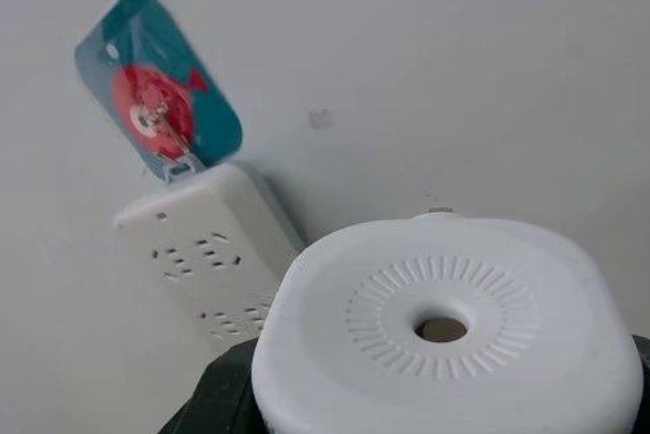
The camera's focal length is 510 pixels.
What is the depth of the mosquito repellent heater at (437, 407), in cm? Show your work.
Real size ≈ 5.0 cm
Edge pixels: (254, 393), (632, 423)
Size in pixels = √((632 - 254)² + (423 - 393)²) = 379 px
Distance = focal length · real size / size in pixels = 510 · 5.0 / 379 = 6.7 cm
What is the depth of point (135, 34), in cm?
21.8
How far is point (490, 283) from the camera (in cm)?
8.5
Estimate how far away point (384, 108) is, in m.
0.194
